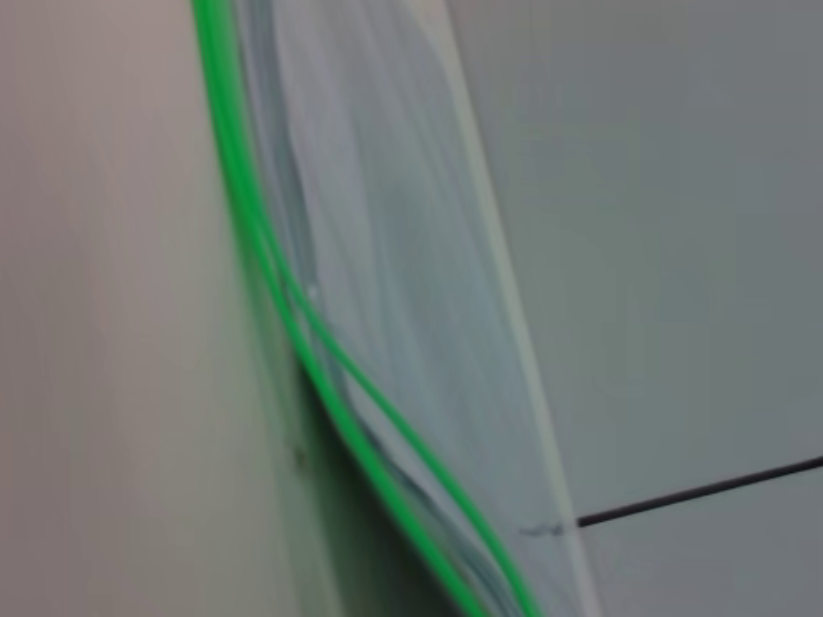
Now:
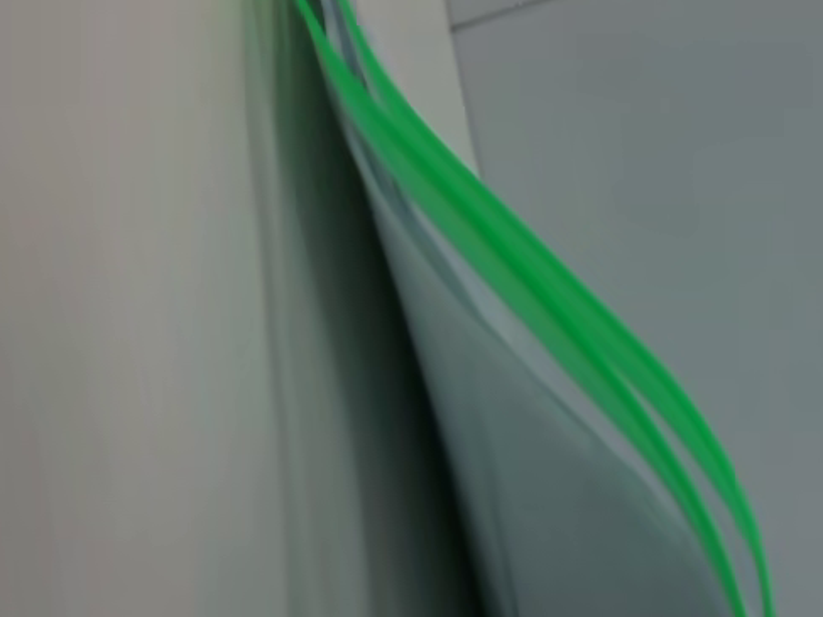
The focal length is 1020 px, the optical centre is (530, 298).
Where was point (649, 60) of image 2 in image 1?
out of view
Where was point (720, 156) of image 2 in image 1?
out of view
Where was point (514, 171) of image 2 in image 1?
out of view
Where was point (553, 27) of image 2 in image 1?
out of view
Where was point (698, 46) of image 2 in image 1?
out of view
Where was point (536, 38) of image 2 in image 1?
out of view
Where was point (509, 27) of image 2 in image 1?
out of view
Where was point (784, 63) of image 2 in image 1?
out of view
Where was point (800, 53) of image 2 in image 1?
out of view
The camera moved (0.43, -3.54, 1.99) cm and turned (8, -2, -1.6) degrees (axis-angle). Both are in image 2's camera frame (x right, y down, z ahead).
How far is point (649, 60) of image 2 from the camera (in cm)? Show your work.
Match in image 1: out of view, so can't triangulate
Depth ~ 53.1 cm
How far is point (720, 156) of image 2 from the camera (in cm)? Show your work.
Match in image 1: out of view, so can't triangulate
Depth ~ 50.1 cm
